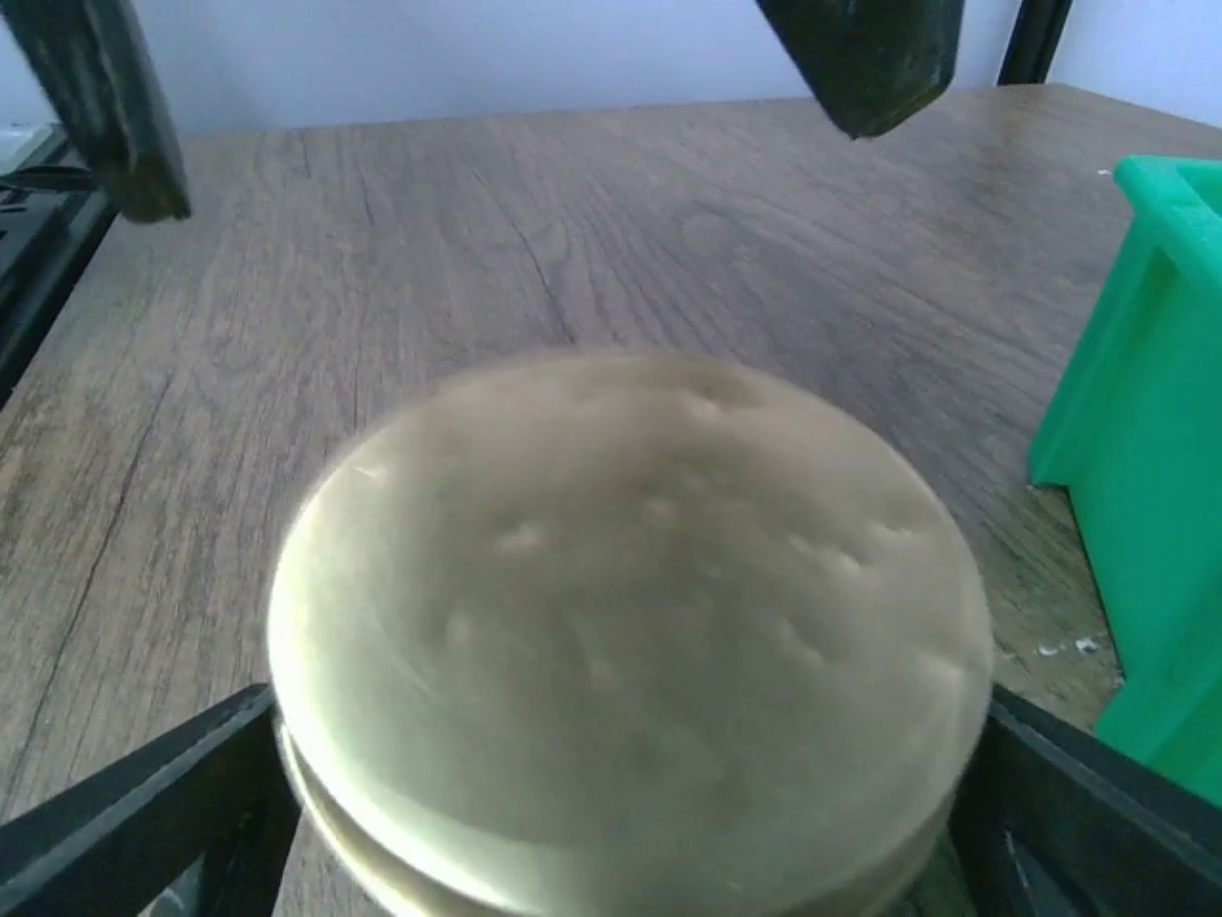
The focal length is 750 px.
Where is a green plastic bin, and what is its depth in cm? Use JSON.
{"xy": [1131, 430], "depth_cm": 16.5}
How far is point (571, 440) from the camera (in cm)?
10.2
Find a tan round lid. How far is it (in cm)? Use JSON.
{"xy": [631, 639], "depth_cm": 7.8}
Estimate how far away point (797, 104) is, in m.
0.561
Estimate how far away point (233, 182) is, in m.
0.406
